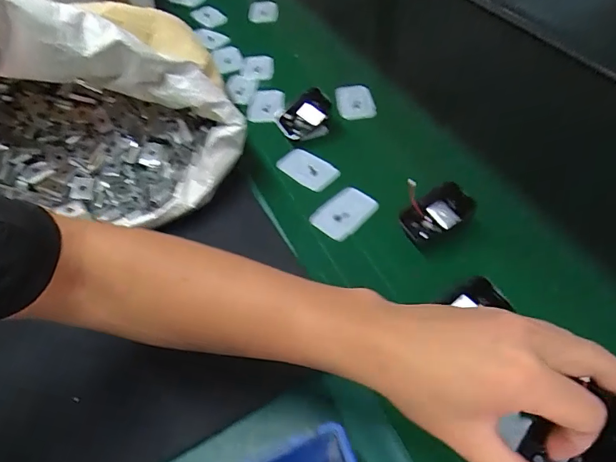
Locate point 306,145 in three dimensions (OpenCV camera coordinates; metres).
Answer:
(-0.002, -0.111, 0.552)

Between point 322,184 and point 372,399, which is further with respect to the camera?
point 322,184

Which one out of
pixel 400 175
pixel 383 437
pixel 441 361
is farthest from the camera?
pixel 400 175

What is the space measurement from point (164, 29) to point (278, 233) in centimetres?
34.0

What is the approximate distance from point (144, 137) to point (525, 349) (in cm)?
44.4

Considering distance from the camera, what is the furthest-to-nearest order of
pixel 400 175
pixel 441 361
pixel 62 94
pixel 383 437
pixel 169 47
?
pixel 400 175
pixel 169 47
pixel 62 94
pixel 383 437
pixel 441 361

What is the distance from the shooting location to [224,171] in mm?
474

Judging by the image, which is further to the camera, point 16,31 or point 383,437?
point 16,31

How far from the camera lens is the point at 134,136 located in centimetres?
50.1

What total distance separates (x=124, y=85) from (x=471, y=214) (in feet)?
1.234

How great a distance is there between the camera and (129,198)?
1.518 feet

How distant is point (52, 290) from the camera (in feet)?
0.922

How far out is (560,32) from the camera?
3.466 ft

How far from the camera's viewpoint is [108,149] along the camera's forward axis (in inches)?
19.73

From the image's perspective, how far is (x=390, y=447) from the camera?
322mm

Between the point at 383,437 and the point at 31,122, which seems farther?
the point at 31,122

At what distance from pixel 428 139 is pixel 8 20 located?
0.508 metres

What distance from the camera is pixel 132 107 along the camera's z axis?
1.688 feet

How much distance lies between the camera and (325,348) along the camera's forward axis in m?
0.251

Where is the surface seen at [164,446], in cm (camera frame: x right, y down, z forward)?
(-11.1, 16.8, 33.2)

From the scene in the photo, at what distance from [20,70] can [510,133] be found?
1359 millimetres

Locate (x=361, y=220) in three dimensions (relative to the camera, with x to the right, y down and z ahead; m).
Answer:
(0.058, -0.012, 0.464)

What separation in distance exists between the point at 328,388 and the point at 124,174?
326 millimetres
